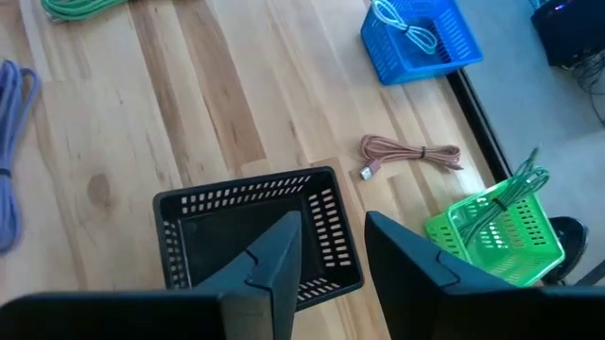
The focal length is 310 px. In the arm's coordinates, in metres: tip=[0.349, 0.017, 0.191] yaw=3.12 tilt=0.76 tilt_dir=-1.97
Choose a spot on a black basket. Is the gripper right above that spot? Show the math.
Black basket: at (213, 216)
Going straight down, the gripper lands at: (249, 256)
Offset right in the picture ≈ -0.038 m
Offset up in the picture ≈ 0.036 m
Picture right, in the arm's axes = (cos(yaw), sin(yaw)) = (cos(3.12), sin(3.12)) = (-1.000, 0.022)
Picture up, in the arm's axes = (-sin(yaw), cos(yaw)) = (-0.022, -1.000)
Move = offset right × picture right + offset up × picture up = -0.038 × (-1.000, 0.022) + 0.036 × (-0.022, -1.000) = (0.037, -0.037) m
Target = tip + move = (0.349, 0.017) + (0.037, -0.037) = (0.386, -0.020) m
Length of the move = √(0.037² + (-0.037)²) = 0.052 m
Lined up (within 0.02 m)? 0.052 ≥ 0.02, so no
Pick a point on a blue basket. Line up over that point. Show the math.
Blue basket: at (385, 42)
Going straight down, the gripper lands at: (249, 256)
Offset right in the picture ≈ 0.147 m
Offset up in the picture ≈ 0.262 m
Picture right, in the arm's axes = (cos(yaw), sin(yaw)) = (cos(3.12), sin(3.12)) = (-1.000, 0.022)
Picture up, in the arm's axes = (-sin(yaw), cos(yaw)) = (-0.022, -1.000)
Move = offset right × picture right + offset up × picture up = 0.147 × (-1.000, 0.022) + 0.262 × (-0.022, -1.000) = (-0.153, -0.259) m
Target = tip + move = (0.349, 0.017) + (-0.153, -0.259) = (0.196, -0.242) m
Length of the move = √((-0.153)² + (-0.259)²) = 0.301 m
Lined up to begin with (within 0.02 m)? 0.301 ≥ 0.02, so no
